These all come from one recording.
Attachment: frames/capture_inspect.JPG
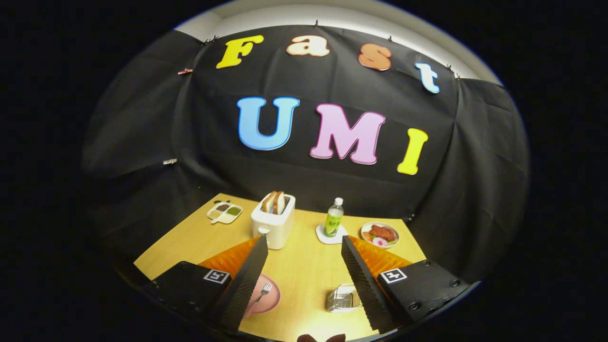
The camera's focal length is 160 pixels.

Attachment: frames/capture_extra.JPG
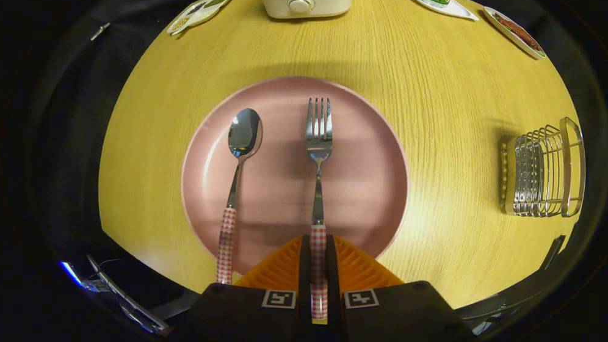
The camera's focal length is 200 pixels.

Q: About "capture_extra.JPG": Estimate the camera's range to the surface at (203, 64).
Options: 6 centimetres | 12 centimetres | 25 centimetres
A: 25 centimetres
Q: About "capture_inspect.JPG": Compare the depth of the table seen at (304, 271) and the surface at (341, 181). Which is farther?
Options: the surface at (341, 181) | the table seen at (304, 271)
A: the surface at (341, 181)
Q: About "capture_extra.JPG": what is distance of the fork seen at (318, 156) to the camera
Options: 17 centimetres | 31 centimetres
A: 17 centimetres
